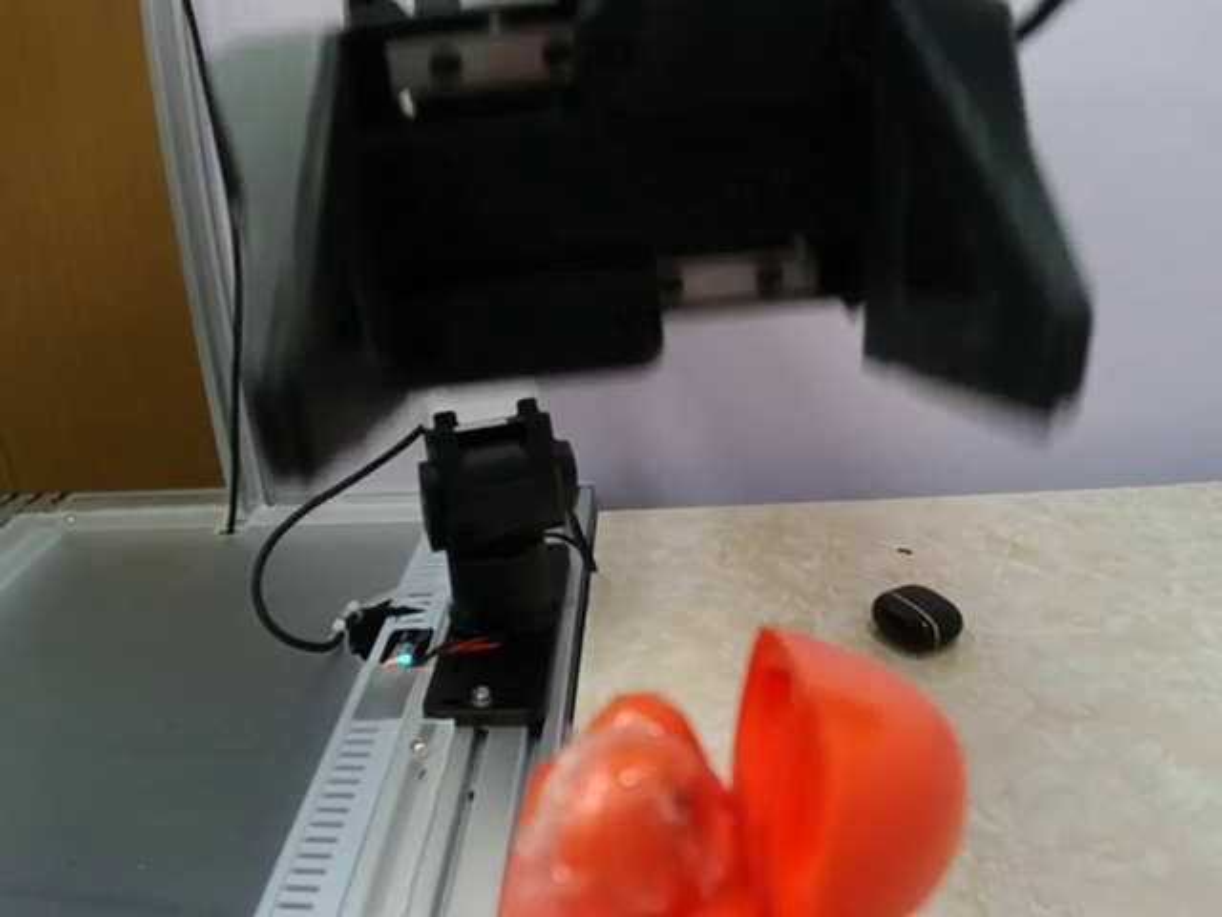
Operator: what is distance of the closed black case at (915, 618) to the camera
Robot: 56.3 cm.
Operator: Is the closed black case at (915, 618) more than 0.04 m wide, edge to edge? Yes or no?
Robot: Yes.
